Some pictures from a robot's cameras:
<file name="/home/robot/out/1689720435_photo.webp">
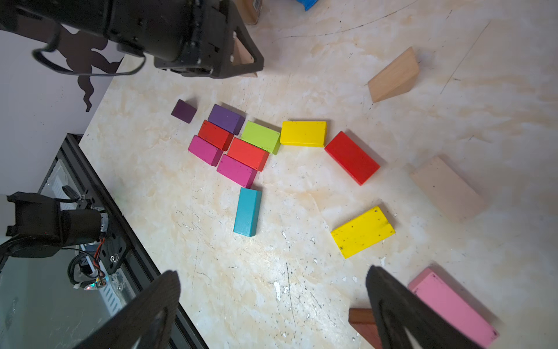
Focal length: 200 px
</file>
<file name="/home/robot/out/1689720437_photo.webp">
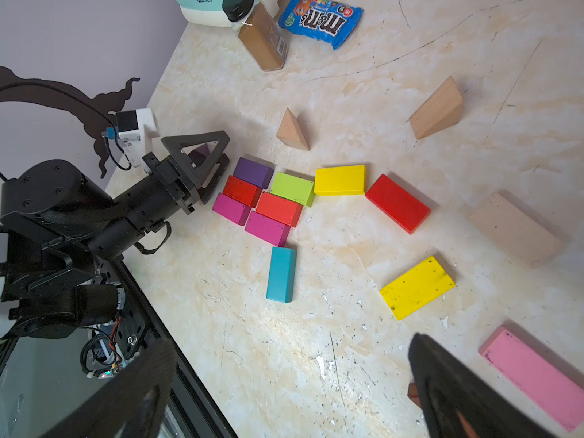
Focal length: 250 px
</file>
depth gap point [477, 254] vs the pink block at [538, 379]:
0.043 m
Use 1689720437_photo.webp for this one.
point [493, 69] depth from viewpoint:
0.256 m
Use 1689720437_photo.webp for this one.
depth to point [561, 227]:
0.211 m
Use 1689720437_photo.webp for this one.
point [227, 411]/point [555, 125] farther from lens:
point [227, 411]
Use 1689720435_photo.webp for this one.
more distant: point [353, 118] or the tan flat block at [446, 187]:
point [353, 118]
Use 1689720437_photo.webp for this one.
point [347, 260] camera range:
0.289 m
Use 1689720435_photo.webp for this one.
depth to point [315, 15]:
0.303 m
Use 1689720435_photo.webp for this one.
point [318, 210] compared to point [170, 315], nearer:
point [170, 315]
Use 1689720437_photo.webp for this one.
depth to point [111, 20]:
0.520 m
